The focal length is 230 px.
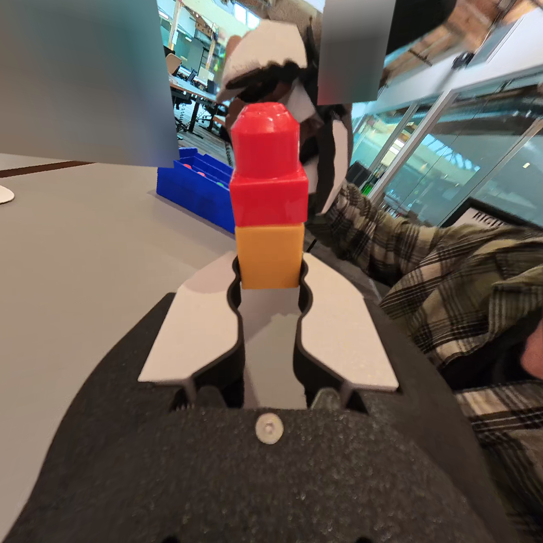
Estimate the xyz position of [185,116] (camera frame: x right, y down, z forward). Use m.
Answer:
(-1.706, -3.083, 4.527)

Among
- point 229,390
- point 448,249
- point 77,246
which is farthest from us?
point 448,249

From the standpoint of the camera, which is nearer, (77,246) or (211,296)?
(211,296)

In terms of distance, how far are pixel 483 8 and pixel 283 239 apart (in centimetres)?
474.5

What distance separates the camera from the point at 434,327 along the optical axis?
1.094 ft

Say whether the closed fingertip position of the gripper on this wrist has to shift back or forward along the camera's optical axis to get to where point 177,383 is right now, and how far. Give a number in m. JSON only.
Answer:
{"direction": "back", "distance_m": 0.082}

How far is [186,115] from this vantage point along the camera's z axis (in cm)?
457.7

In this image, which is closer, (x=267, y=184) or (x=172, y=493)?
(x=172, y=493)

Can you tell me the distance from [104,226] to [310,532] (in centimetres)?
48.3

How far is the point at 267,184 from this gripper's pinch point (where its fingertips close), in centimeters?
6.1

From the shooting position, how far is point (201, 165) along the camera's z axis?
2.318ft

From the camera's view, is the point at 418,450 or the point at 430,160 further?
the point at 430,160

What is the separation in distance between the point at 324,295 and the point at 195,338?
0.171ft

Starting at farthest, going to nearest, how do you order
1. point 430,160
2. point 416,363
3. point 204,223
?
1. point 430,160
2. point 204,223
3. point 416,363

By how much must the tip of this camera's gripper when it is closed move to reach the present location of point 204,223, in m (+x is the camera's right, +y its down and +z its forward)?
(-0.167, -0.110, 0.426)

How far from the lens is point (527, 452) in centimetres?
20.8

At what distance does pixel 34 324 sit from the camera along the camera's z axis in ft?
0.780

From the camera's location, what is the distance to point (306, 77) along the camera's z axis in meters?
0.184

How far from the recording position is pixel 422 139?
12.459ft

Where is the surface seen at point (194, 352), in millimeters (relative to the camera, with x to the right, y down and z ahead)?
(-23, 25, 69)

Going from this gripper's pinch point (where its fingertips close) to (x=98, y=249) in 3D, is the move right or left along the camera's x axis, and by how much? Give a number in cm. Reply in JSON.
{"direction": "left", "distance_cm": 26.7}

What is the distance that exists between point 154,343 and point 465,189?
4448mm

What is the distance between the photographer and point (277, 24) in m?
0.144

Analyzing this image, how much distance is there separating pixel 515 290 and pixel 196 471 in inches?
15.21

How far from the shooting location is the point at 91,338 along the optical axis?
9.94 inches

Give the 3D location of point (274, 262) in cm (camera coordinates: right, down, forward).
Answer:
(0.1, -0.5, 11.2)

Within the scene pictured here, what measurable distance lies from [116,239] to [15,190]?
167mm
